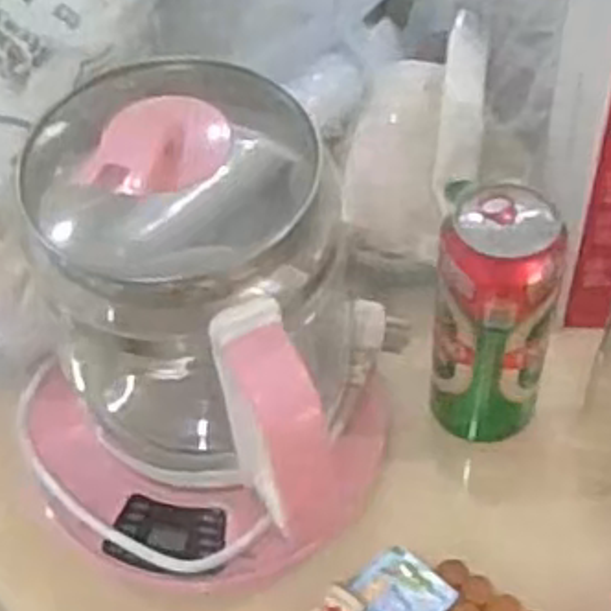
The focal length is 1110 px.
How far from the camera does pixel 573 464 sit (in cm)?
66.4

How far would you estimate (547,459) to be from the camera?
2.212 ft

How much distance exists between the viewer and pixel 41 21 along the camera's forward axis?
63.3 cm

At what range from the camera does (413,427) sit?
70.9 centimetres

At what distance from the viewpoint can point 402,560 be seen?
1.994ft

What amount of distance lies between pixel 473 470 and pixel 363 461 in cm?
9.9

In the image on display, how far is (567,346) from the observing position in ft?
2.28

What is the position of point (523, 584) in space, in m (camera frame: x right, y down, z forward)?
(0.137, 0.175, 0.675)

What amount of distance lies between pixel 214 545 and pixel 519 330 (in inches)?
7.91

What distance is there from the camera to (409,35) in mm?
844

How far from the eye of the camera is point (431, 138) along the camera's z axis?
0.73 m

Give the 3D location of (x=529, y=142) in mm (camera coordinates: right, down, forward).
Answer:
(148, -105, 747)

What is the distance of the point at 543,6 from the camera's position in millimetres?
774

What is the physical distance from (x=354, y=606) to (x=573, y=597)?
0.510ft

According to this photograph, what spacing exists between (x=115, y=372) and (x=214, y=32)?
0.24 metres

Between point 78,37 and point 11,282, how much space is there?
0.473 feet

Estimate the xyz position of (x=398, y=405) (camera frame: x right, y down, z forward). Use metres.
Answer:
(0.060, 0.065, 0.707)

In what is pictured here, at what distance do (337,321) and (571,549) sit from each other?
0.670ft
